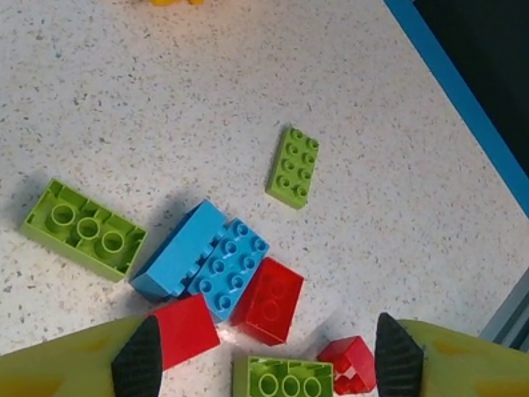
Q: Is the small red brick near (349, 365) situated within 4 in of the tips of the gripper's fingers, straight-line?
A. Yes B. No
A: B
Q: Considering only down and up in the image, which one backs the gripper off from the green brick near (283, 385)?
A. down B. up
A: B
